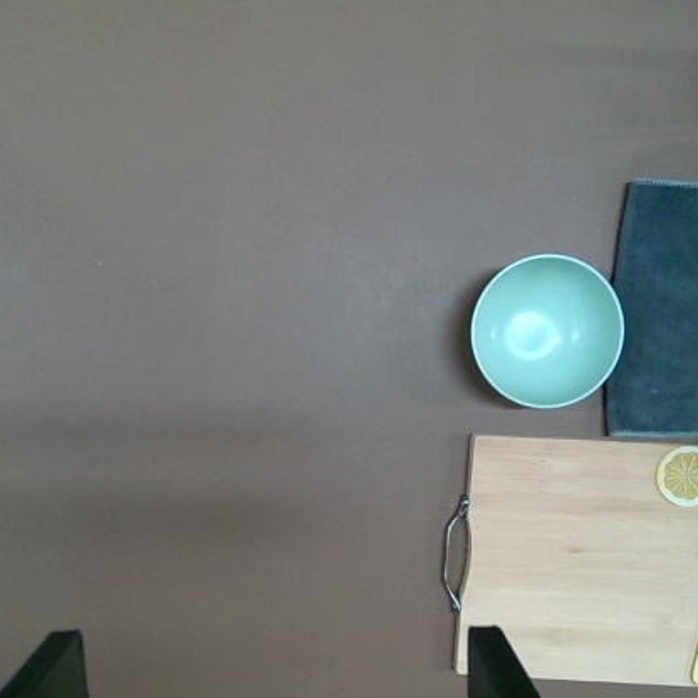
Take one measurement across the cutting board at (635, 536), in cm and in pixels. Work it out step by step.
Real span: about 23.7 cm
Opposite edges: (626, 684), (641, 443)
Span in pixels = sqrt((641 - 626)^2 + (684 - 443)^2) = 241 px
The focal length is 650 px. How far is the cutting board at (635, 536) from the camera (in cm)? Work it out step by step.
Depth = focal length * real span / span in pixels = 650 * 23.7 / 241 = 63.9 cm
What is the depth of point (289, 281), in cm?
61.0
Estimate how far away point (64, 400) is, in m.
0.622
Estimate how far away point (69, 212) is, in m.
0.607
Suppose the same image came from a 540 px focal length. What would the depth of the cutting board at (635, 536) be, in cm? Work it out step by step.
Depth = focal length * real span / span in pixels = 540 * 23.7 / 241 = 53.1 cm
